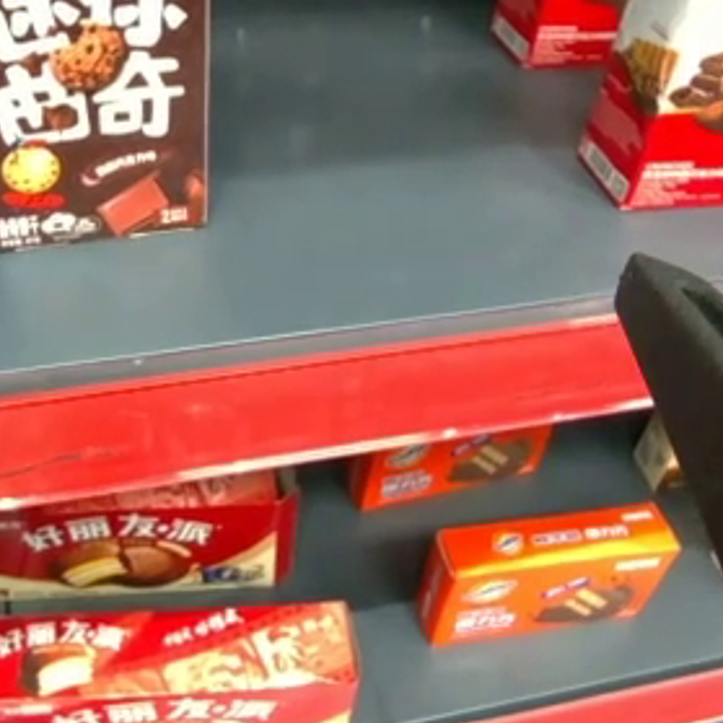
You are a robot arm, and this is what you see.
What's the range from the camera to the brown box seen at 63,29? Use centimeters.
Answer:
About 25.8 centimeters from the camera.
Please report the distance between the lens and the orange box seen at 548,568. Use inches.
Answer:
Its depth is about 20.2 inches.
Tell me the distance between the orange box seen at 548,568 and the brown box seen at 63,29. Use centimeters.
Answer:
Around 42.6 centimeters.
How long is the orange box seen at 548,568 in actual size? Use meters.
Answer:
I'd put the orange box seen at 548,568 at 0.156 meters.
